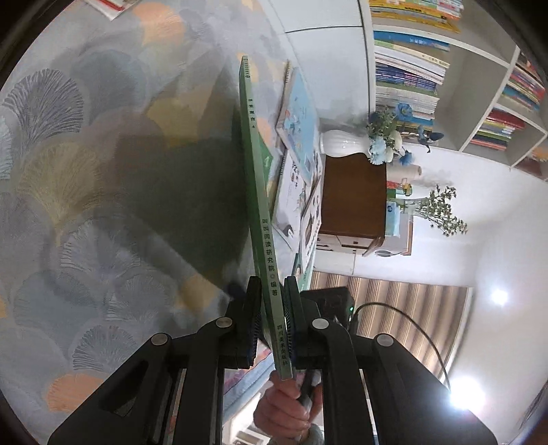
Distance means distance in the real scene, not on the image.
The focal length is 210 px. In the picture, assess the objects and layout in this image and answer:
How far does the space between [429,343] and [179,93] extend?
2275mm

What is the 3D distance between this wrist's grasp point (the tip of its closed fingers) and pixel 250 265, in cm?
13.4

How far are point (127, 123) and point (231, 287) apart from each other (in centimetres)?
18.9

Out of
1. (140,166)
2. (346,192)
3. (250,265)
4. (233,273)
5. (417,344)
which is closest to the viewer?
(140,166)

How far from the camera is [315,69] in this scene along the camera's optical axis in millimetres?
411

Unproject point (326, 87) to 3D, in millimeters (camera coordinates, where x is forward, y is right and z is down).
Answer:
(473, 149, -385)

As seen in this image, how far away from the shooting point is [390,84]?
42.6 centimetres

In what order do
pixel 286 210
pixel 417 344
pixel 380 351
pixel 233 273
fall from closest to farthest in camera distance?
pixel 380 351, pixel 233 273, pixel 286 210, pixel 417 344

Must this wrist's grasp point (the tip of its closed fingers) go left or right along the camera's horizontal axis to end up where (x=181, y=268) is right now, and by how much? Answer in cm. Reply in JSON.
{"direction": "left", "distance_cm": 7.1}

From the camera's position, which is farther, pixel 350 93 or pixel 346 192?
pixel 346 192

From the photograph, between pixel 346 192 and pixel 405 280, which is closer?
pixel 346 192

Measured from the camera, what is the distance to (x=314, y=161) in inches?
20.47

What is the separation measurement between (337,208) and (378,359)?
683 millimetres

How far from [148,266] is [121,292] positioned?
0.028 meters

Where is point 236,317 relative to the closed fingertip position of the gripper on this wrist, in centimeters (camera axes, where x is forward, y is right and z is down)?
(-3.6, -1.7, 0.8)

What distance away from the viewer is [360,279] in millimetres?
1735

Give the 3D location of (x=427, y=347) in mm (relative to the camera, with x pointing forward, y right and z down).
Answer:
(1322, 1448, 1114)

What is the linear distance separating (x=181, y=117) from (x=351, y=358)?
177 mm

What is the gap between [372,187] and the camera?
67.0 cm

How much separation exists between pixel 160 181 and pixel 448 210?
1.255 meters

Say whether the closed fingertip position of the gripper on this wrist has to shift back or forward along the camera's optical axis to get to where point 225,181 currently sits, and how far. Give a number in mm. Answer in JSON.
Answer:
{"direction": "forward", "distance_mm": 68}

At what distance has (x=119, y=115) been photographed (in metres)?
0.085

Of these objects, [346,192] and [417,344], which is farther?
[417,344]

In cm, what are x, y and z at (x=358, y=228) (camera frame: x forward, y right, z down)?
(68.0, 29.5, 0.0)

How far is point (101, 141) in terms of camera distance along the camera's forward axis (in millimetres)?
79

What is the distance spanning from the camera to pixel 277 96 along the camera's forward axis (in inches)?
11.40

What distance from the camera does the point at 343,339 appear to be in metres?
0.072
